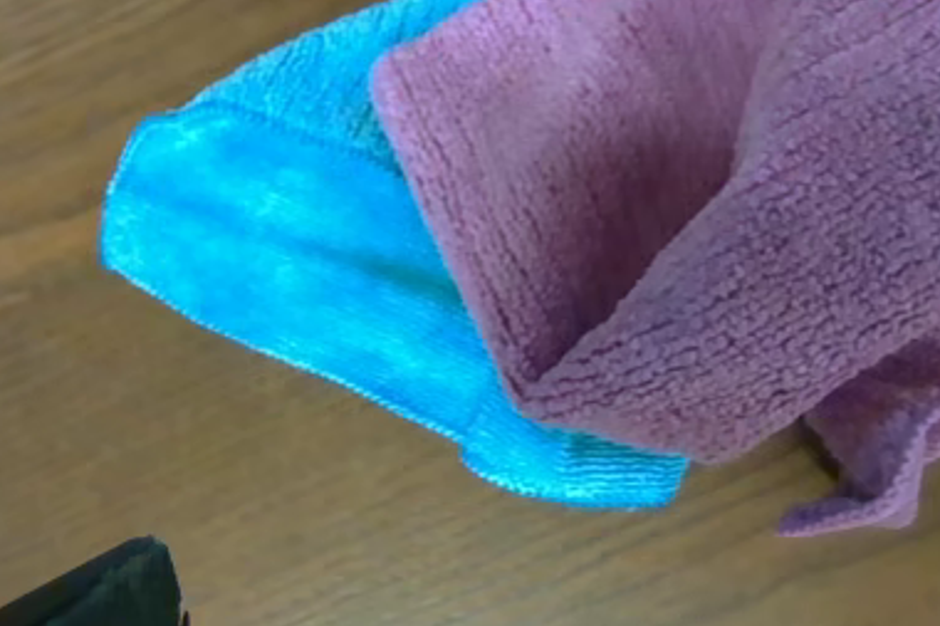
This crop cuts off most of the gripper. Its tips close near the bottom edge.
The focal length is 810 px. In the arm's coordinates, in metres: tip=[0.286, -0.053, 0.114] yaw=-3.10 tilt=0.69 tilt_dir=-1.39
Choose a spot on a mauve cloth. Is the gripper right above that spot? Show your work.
Mauve cloth: pixel (817, 201)
Going straight down, the gripper lands at: (608, 554)
Error right in the image ≈ 0.043 m
Error up in the image ≈ 0.065 m
Image right, in the arm's axes = (cos(yaw), sin(yaw)) = (cos(-3.10), sin(-3.10)) = (-0.999, -0.042)
Image up, in the arm's axes = (-sin(yaw), cos(yaw)) = (0.042, -0.999)
Move = error right · image right + error up · image up = 0.043 · (-0.999, -0.042) + 0.065 · (0.042, -0.999) = (-0.040, -0.067) m
Target = tip + move = (0.286, -0.053) + (-0.040, -0.067) = (0.246, -0.120) m
Length of the move = √((-0.040)² + (-0.067)²) = 0.078 m
Lined up (within 0.02 m)? 0.078 ≥ 0.02, so no
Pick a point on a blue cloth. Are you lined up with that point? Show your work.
Blue cloth: pixel (260, 231)
Going straight down, the gripper lands at: (608, 554)
Error right in the image ≈ -0.103 m
Error up in the image ≈ 0.092 m
Image right, in the arm's axes = (cos(yaw), sin(yaw)) = (cos(-3.10), sin(-3.10)) = (-0.999, -0.042)
Image up, in the arm's axes = (-sin(yaw), cos(yaw)) = (0.042, -0.999)
Move = error right · image right + error up · image up = -0.103 · (-0.999, -0.042) + 0.092 · (0.042, -0.999) = (0.107, -0.088) m
Target = tip + move = (0.286, -0.053) + (0.107, -0.088) = (0.393, -0.141) m
Length of the move = √(0.107² + (-0.088)²) = 0.139 m
Lined up (within 0.02 m)? 0.139 ≥ 0.02, so no
